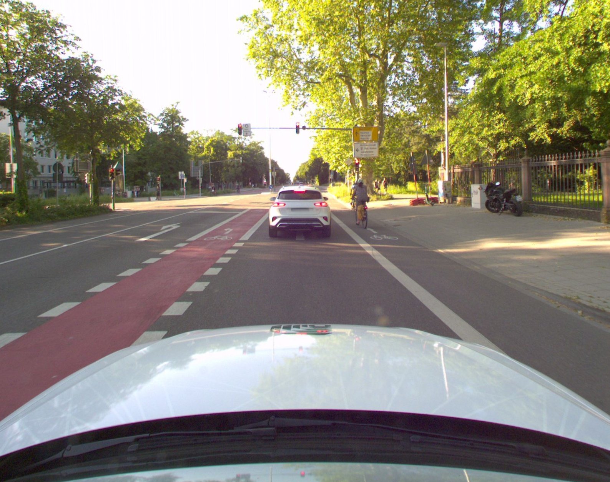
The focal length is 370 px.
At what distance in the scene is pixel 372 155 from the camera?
26045 millimetres

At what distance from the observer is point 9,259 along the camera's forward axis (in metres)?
8.18

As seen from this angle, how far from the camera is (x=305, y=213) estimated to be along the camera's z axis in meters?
10.4

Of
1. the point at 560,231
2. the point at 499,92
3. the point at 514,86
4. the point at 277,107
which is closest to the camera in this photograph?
the point at 560,231

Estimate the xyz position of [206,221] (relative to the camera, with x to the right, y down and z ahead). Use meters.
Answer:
(-4.09, -0.81, 15.41)

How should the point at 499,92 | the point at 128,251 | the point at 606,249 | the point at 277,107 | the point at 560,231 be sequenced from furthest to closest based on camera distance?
the point at 277,107 → the point at 499,92 → the point at 560,231 → the point at 128,251 → the point at 606,249

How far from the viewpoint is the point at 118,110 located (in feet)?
74.0

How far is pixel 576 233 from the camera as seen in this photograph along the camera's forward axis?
9269 mm

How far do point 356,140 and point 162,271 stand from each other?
69.8 feet

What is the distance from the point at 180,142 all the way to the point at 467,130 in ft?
192

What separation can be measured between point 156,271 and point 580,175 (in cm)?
1196

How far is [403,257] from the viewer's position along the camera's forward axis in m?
7.95

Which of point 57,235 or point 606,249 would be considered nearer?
point 606,249

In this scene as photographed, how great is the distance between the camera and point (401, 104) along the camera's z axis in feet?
82.8

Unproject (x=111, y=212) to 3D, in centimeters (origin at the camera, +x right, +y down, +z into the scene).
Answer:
(-1320, -197, 2506)

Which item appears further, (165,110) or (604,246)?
(165,110)

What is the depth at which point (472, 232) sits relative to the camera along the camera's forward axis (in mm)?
10652

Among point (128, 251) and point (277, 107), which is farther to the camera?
point (277, 107)

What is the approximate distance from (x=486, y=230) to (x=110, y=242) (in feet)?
34.5

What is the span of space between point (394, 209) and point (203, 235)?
11.6m

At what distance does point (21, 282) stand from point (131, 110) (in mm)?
24113

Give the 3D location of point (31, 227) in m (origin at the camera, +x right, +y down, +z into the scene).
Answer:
(-12.45, -0.65, 16.72)

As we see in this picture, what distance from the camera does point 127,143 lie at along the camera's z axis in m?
22.3
